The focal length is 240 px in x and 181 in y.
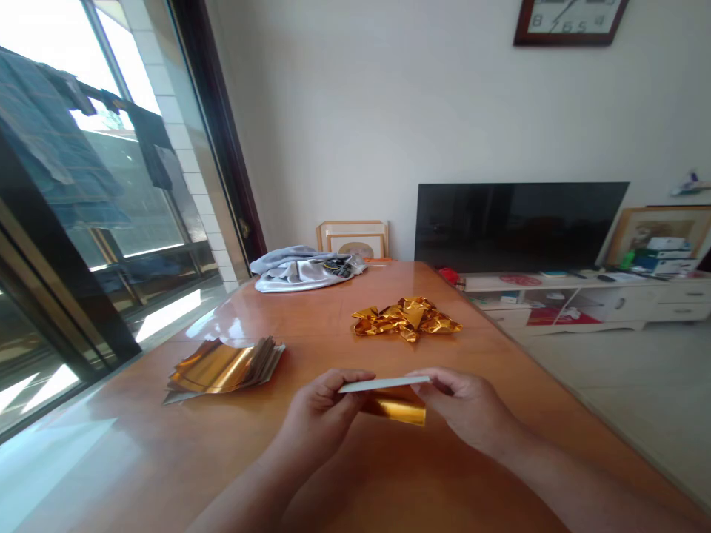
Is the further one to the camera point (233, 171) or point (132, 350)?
point (233, 171)

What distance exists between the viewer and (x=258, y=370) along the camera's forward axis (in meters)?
0.412

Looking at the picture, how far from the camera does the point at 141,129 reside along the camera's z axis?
2055mm

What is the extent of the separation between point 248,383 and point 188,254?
352.8 centimetres

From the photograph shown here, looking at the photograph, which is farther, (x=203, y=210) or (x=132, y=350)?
(x=203, y=210)

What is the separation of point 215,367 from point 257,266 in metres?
0.705

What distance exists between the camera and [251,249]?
1.477 meters

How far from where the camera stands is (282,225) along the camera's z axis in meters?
1.705

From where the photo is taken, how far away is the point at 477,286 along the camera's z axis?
139.4cm

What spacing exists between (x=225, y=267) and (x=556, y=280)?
2185 mm

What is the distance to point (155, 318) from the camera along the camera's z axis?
7.931 ft

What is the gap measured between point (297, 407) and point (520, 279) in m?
1.674

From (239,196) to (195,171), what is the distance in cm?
24.6

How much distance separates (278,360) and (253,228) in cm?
121.0

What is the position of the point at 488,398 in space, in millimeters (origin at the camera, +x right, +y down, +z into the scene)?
(143, 186, 233)

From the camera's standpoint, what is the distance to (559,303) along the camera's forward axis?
5.667ft

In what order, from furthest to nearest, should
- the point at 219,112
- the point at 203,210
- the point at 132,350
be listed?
the point at 203,210 > the point at 219,112 > the point at 132,350

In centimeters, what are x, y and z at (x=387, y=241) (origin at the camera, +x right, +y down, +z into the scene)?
(22.9, -23.2, 164.6)

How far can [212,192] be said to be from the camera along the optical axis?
1.338 meters

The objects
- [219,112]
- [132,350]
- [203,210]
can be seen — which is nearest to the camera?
[132,350]

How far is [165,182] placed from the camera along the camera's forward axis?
2.211m

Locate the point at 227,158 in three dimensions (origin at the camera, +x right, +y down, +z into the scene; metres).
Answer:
(-0.614, -0.699, 1.249)
